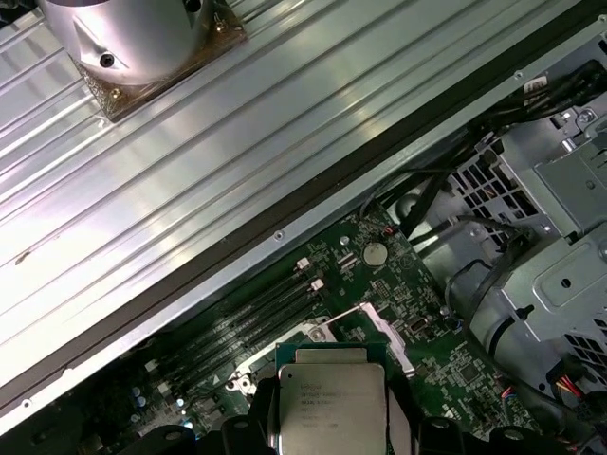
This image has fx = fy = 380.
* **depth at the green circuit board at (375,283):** 31.6cm.
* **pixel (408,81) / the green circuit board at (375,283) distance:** 19.7cm.
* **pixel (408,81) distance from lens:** 35.8cm.
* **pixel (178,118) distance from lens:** 36.2cm.
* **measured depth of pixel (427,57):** 35.8cm.
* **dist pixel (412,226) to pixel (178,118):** 24.2cm.
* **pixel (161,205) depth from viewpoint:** 35.5cm.
